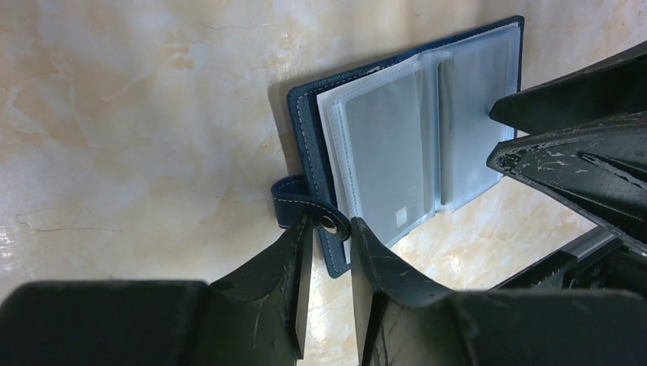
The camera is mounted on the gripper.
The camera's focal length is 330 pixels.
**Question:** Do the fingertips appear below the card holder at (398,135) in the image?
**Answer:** yes

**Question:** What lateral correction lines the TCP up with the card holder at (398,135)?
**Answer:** 34 mm to the right

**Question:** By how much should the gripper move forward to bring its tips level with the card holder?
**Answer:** 41 mm

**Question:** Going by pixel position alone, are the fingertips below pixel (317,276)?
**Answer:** no

